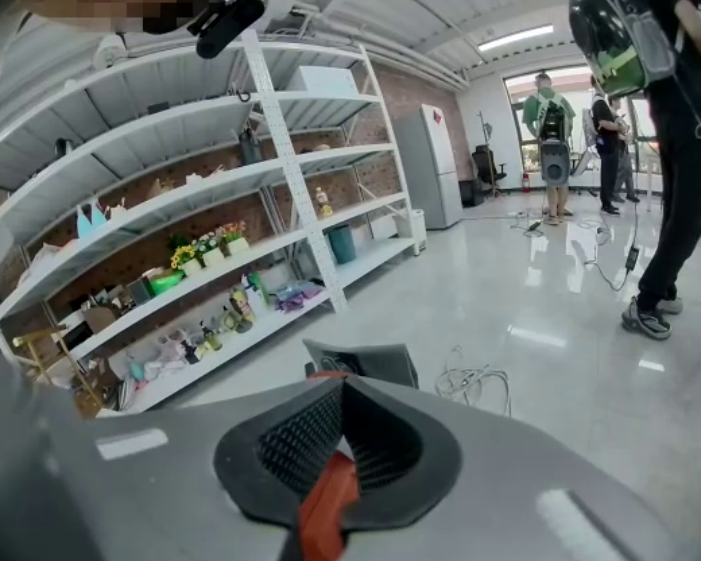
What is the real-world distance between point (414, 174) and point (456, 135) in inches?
97.81

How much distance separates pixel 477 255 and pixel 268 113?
5.493 ft

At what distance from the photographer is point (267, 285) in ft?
5.138

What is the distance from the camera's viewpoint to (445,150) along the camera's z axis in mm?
2031

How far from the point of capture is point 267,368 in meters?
0.977

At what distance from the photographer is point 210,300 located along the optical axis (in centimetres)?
129.6

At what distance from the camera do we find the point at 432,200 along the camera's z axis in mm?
2204

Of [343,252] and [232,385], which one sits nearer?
[232,385]

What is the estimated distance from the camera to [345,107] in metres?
1.290

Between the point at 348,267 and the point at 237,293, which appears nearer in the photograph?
the point at 237,293

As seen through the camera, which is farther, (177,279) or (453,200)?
(453,200)

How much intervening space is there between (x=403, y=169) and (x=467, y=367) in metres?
2.307

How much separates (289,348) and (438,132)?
2.572m

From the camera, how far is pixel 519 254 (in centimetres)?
127.6

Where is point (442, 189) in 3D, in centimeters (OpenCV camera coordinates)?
(102.9, -102.2, 208.1)

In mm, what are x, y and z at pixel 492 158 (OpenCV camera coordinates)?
(2903, -2519, 3372)

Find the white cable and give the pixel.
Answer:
(469, 382)

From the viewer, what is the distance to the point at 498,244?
4.990 ft
